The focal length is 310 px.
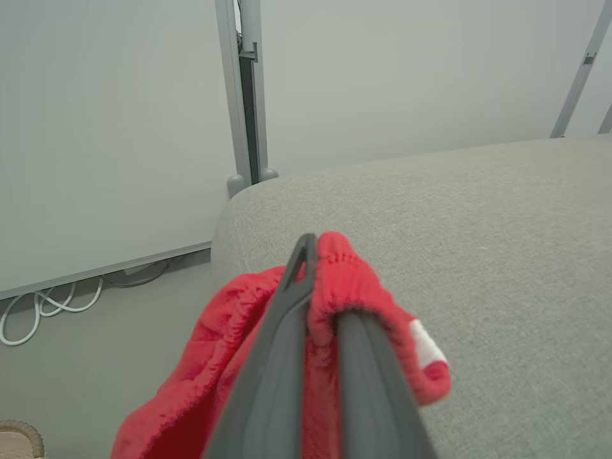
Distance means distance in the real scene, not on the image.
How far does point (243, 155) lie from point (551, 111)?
104.3 cm

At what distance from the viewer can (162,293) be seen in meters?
0.739

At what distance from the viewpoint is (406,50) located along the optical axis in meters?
0.684

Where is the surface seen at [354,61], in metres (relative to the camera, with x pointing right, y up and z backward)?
(0.104, 0.361, -0.658)

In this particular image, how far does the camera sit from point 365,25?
0.622m

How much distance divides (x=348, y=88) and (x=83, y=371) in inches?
30.34

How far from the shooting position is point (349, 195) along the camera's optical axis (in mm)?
379

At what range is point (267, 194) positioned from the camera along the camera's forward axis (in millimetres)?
410

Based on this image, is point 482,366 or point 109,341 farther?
point 109,341

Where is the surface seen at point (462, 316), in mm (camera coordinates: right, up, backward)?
(116, -65, -224)

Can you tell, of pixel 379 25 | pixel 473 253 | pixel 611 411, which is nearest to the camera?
pixel 611 411

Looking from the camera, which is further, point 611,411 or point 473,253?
point 473,253

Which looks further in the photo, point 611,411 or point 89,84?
point 89,84

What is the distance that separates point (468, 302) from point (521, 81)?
3.117 feet

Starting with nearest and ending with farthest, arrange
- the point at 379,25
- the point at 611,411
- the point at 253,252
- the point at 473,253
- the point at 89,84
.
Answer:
the point at 611,411, the point at 473,253, the point at 253,252, the point at 89,84, the point at 379,25

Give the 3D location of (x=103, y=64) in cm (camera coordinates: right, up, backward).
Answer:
(-32.6, 26.6, -50.6)

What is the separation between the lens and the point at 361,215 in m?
0.339

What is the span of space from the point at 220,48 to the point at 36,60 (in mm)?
278

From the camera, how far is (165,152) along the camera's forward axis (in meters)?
0.615

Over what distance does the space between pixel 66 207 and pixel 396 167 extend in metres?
0.603

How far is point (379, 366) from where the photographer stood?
0.185 feet

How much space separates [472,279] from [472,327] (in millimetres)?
51

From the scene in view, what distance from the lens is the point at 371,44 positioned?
648 millimetres
